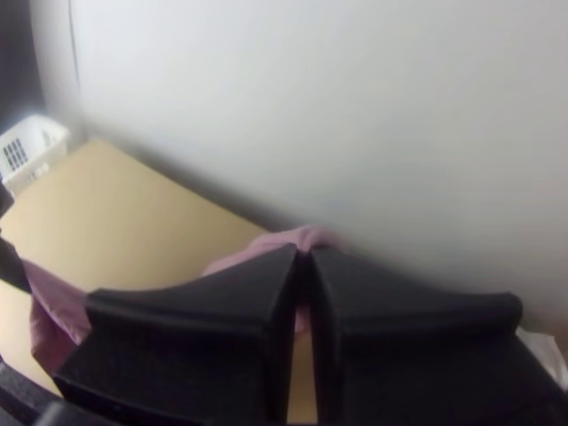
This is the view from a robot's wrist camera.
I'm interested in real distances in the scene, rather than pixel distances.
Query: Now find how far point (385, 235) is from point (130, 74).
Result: 74.4 centimeters
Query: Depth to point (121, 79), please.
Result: 70.7 centimeters from the camera.
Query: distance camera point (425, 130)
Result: It's about 42.4 centimeters away.
